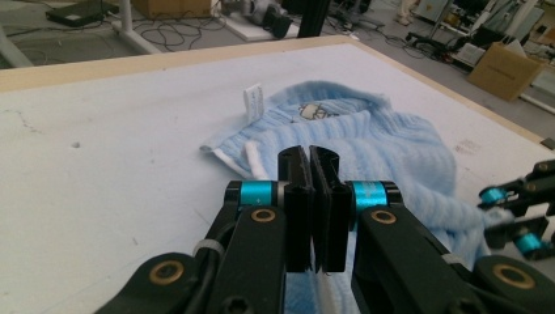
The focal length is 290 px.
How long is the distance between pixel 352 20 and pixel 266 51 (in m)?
3.13

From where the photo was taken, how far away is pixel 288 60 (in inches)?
17.16

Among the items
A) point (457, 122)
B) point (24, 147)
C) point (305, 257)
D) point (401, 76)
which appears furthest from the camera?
point (401, 76)

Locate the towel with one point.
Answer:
(393, 138)

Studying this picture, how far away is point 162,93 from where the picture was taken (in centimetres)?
29.7

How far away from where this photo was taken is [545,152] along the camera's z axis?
0.41m

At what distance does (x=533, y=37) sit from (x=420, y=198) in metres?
4.00

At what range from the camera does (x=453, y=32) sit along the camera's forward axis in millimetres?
3272

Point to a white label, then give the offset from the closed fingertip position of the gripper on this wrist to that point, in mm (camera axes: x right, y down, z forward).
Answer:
(253, 101), offset (-32, -60, 153)

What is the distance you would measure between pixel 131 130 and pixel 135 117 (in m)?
0.02

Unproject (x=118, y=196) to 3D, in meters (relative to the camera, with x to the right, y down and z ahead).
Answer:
(-0.109, 0.027, 0.194)

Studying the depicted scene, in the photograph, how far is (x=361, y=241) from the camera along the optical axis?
71 mm

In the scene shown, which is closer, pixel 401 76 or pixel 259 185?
pixel 259 185

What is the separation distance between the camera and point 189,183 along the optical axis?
217mm

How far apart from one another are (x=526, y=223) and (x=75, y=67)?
434 mm

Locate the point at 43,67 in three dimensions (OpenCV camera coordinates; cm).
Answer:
(-24.6, -9.4, 29.6)

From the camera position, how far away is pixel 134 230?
7.03 inches

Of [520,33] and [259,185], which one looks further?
[520,33]

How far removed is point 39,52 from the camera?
1.41 meters
